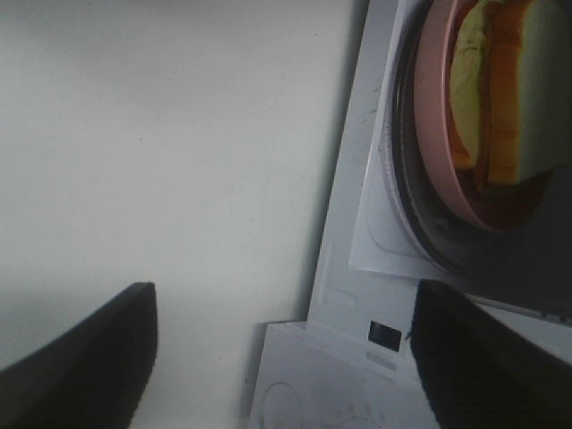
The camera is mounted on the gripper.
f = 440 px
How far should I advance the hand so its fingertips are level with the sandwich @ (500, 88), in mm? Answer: Approximately 216 millimeters.
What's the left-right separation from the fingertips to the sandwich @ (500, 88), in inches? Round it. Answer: Right by 6 inches.
